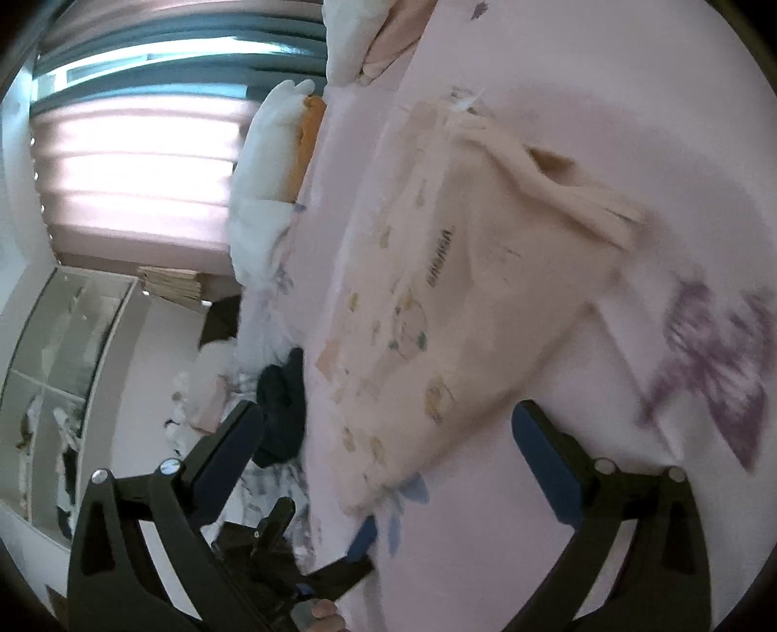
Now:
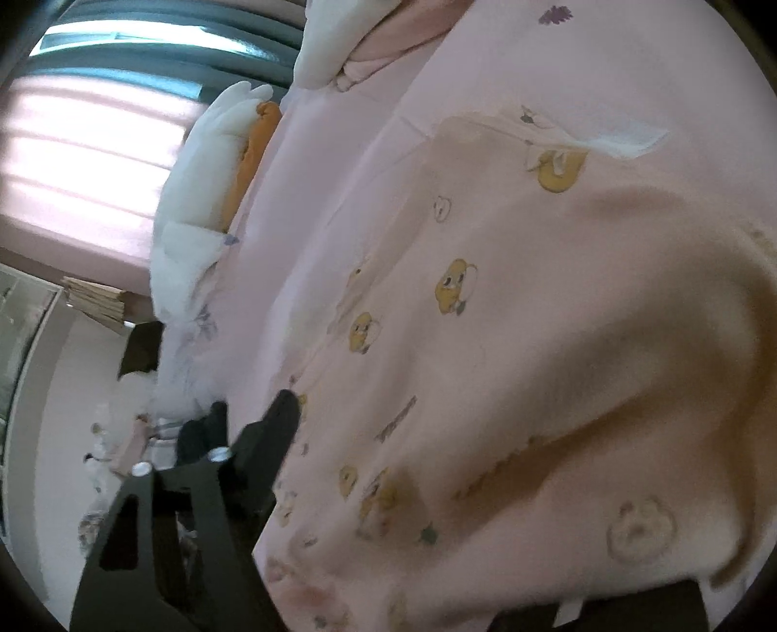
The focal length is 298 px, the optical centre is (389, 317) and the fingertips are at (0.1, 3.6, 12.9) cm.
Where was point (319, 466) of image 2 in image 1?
[362, 337]
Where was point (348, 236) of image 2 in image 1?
[378, 184]
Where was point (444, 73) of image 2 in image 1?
[419, 70]
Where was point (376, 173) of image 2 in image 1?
[390, 142]
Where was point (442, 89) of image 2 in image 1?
[418, 81]
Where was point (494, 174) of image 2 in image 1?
[437, 132]
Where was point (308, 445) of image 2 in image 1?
[358, 328]
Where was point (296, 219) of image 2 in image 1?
[348, 182]
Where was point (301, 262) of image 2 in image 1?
[354, 213]
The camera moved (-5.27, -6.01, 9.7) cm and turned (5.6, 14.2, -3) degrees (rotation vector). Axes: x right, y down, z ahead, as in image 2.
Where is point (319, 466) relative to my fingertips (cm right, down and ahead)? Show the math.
In image 1: (362, 337)
Lens distortion: too large to triangulate
Depth ≈ 19.1 cm
Right of the camera ≈ -5.1 cm
Down from the camera ≈ 10.8 cm
From the fingertips = (right, down, depth) - fingertips = (-5.1, 10.8, 19.1) - (0.1, 3.6, 12.9) = (-5.2, 7.2, 6.2) cm
Would the fingertips close on that exact spot? no
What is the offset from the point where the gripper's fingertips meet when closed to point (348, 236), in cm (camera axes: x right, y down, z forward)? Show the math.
In image 1: (378, 184)
Lens distortion: small
Corrected for the turn = (378, 184) rotated by (-5.6, -14.2, 3) degrees = (310, 211)
Parallax in x = 310 - 348 = -38 px
Pixels from centre = 310 - 389 = -79 px
Depth = (focal length * move right - pixels from centre * move ahead) / parallax = (298 * (-5.27) - (-79) * 9.7) / (-38) = (-1570.46 - (-766.3)) / (-38) = -804.16 / (-38) = 21.2 cm
Right of the camera ≈ -3.0 cm
Down from the camera ≈ -6.0 cm
From the fingertips = (right, down, depth) - fingertips = (-3.0, -6.0, 21.2) - (0.1, 3.6, 12.9) = (-3.1, -9.6, 8.3) cm
Would the fingertips close on that exact spot? no
